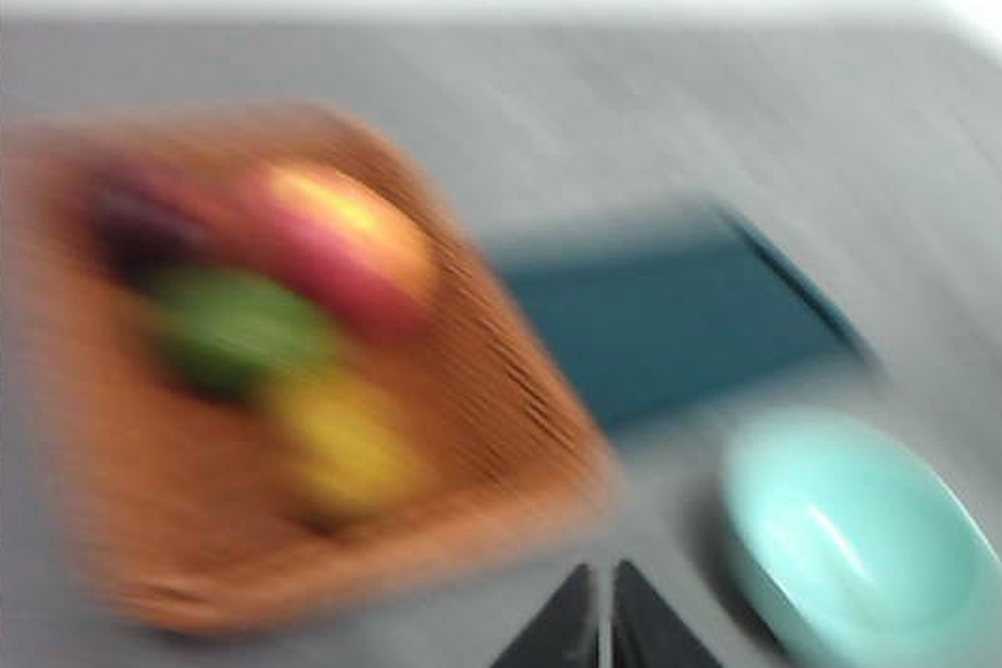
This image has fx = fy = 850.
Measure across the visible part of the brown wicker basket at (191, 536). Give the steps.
Actual span ≈ 22.2 cm
Edge pixels: (39, 408), (497, 285)
Apparent span = √((497 − 39)² + (408 − 285)²) = 474 px
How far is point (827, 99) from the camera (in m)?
0.862
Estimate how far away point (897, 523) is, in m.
0.440
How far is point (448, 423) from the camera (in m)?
0.433
